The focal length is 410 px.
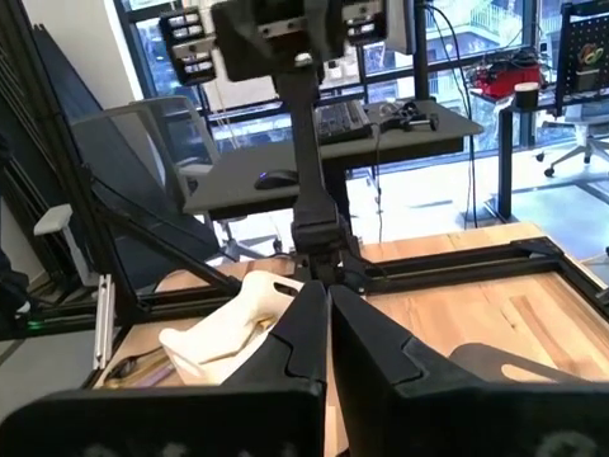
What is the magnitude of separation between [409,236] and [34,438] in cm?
271.7

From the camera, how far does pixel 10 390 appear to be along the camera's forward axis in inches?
74.77

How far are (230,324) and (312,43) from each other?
41.7 centimetres

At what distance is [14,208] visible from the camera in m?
2.638

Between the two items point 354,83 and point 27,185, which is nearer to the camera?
point 27,185

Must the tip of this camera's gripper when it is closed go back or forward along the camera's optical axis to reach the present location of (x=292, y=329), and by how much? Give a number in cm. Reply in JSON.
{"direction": "back", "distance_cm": 3.4}

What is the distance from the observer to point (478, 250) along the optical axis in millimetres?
729

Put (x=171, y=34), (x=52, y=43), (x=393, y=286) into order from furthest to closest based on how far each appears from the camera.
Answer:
1. (x=52, y=43)
2. (x=393, y=286)
3. (x=171, y=34)

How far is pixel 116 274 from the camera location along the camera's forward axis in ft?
2.284

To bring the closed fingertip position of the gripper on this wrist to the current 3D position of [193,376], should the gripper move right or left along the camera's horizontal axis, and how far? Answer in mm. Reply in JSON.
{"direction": "left", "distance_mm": 151}

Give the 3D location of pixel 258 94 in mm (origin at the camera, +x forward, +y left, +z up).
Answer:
(3212, 363, 1050)

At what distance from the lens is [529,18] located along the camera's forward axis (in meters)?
3.128

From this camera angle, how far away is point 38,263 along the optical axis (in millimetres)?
2979

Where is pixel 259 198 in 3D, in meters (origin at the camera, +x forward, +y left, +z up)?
(1.077, 0.118, 0.078)

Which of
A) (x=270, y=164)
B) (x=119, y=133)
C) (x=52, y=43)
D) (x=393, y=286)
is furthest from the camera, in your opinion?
(x=52, y=43)

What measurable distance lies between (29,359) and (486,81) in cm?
301.6

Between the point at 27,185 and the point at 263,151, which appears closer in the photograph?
the point at 263,151

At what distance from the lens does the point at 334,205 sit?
0.647 metres

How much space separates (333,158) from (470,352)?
67.5cm

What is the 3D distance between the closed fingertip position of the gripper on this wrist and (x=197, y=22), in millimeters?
296

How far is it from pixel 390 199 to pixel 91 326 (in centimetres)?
275.5

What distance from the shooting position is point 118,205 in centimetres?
67.6

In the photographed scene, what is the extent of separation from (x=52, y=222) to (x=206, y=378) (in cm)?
138.1

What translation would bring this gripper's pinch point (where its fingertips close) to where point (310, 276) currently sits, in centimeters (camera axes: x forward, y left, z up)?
(57.9, -0.1, -6.1)

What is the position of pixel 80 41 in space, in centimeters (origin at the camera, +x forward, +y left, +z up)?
(301.5, 167.8, 140.3)

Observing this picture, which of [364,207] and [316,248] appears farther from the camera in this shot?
[364,207]

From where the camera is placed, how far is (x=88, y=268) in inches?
72.49
